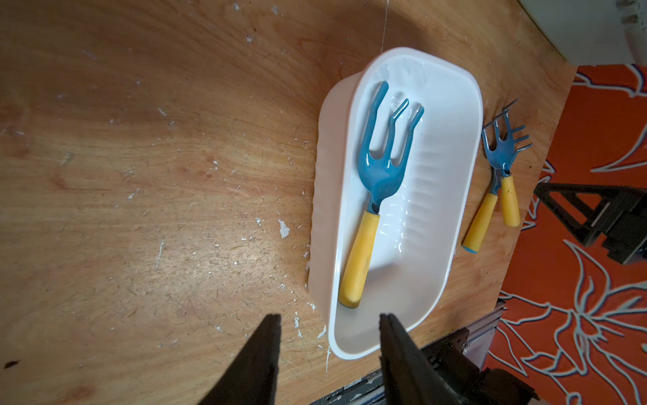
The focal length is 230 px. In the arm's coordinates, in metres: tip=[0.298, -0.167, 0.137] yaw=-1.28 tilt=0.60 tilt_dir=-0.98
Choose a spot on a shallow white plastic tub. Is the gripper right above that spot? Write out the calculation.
Shallow white plastic tub: at (421, 215)
Spot straight below the gripper: (249, 222)
Error right in the picture ≈ 0.197 m
Error up in the picture ≈ -0.030 m, ignoring height (the point only appears above the landing spot because of the viewpoint)
Picture right, in the arm's axes = (cos(yaw), sin(yaw)) = (cos(-1.28), sin(-1.28)) = (0.287, -0.958)
Picture up, in the arm's axes = (-sin(yaw), cos(yaw)) = (0.958, 0.287)
Move = error right × picture right + error up × picture up = 0.197 × (0.287, -0.958) + (-0.030) × (0.958, 0.287) = (0.028, -0.197) m
New position = tip + move = (0.298, -0.167) + (0.028, -0.197) = (0.326, -0.364) m
Distance to move = √(0.028² + (-0.197)²) = 0.199 m
Lined up (within 0.02 m)? 0.199 ≥ 0.02, so no
